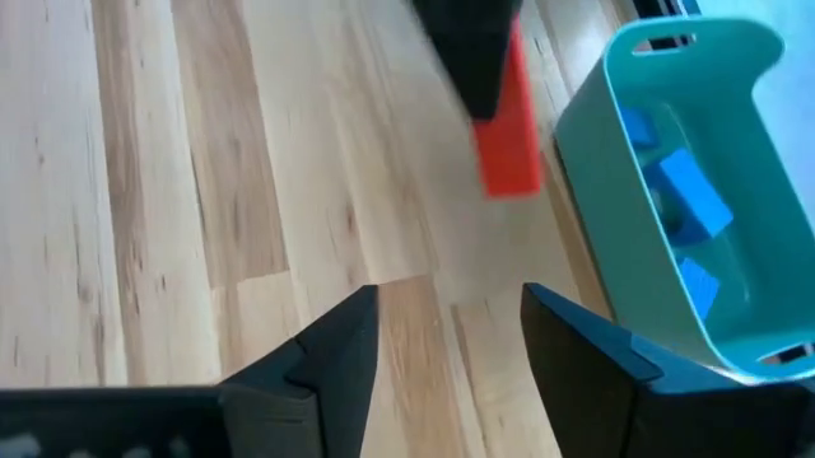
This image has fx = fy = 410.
In a left-to-right mirrored copy of this picture, which half holds the blue bar block at x=675, y=177: right or left?
left
With col = int(2 * x / width), which index would the smooth blue cube at x=638, y=122 get, column 0 or column 1?
column 1
If the goal is to get the blue bar block at x=675, y=177 nearer the photo's vertical midline, should I tap its right or left side?
right
If I slice the image with a vertical cut through the gripper, which piece, left or right, would contain the smooth blue cube at x=638, y=122?
right
